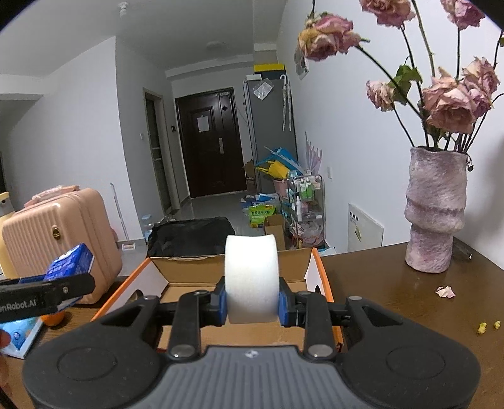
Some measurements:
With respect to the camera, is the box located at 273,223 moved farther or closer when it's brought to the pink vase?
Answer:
closer
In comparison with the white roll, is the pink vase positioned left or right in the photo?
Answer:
right
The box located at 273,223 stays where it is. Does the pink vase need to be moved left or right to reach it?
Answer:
left
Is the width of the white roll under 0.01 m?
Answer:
nope
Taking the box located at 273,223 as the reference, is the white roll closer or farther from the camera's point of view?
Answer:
closer
